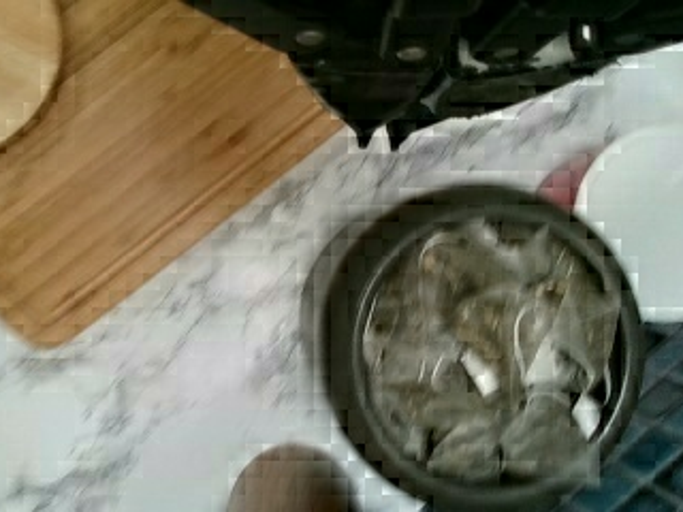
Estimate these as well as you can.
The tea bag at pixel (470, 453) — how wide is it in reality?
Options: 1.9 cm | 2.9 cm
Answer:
2.9 cm
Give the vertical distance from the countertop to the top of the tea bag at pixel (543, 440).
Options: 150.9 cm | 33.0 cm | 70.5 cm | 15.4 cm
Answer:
15.4 cm
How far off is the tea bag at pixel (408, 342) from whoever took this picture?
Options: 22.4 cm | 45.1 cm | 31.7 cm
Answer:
31.7 cm
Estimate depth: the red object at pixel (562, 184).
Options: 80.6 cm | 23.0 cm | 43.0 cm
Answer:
43.0 cm
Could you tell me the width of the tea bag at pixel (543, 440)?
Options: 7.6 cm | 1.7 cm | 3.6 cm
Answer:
3.6 cm
